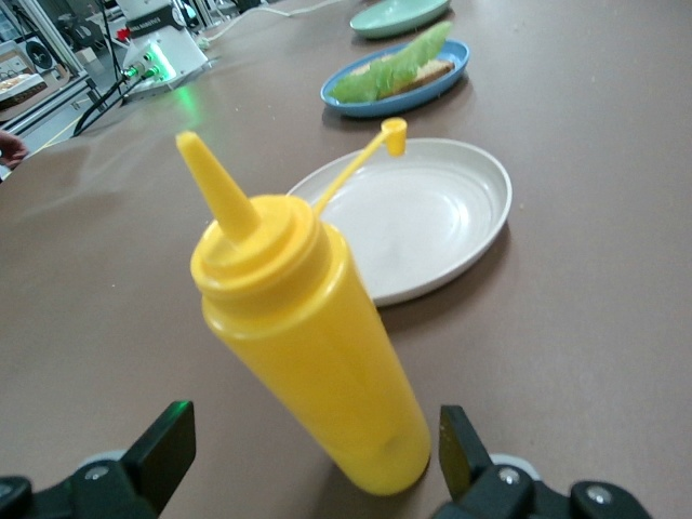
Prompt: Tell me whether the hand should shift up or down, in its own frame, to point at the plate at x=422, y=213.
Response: Up.

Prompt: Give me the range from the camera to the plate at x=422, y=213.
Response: About 0.335 m.

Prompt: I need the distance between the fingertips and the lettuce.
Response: About 0.429 m.

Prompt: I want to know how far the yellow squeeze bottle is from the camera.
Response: About 0.106 m.

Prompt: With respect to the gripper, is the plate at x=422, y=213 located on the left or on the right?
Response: Right.

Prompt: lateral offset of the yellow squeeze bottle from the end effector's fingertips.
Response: Left 0.005 m.

